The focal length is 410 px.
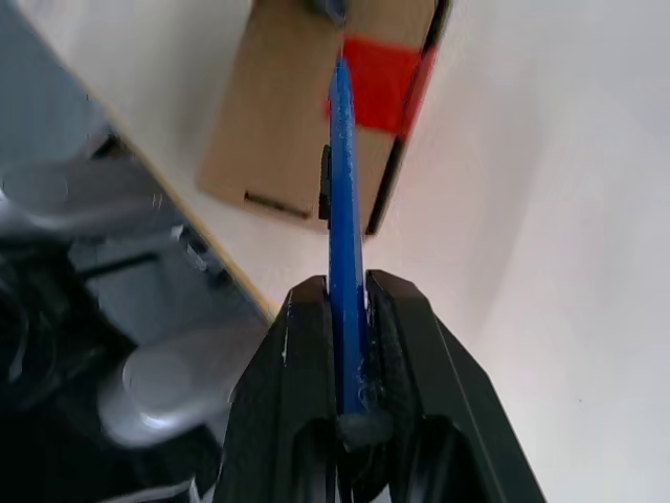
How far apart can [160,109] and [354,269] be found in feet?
0.869

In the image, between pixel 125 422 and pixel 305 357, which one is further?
pixel 125 422

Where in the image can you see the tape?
(383, 67)

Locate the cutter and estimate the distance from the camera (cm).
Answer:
(344, 209), 9.0 cm

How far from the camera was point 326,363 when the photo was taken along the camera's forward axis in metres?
0.062

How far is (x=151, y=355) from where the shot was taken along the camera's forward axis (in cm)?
39.3

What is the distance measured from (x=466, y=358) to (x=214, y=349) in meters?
0.404

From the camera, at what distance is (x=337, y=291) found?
7.9 cm

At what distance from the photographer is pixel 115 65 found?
0.299 m

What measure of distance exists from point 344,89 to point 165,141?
0.211 meters

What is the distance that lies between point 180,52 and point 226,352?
29.2 centimetres

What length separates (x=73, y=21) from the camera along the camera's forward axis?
1.004 feet

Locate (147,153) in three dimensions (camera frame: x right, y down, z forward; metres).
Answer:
(-0.129, -0.070, 0.291)

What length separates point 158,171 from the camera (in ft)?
0.936

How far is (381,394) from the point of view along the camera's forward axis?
67mm

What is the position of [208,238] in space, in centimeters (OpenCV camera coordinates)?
(-7.7, -0.8, 26.4)

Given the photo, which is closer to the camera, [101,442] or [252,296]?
[252,296]

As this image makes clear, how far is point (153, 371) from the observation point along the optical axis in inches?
15.03
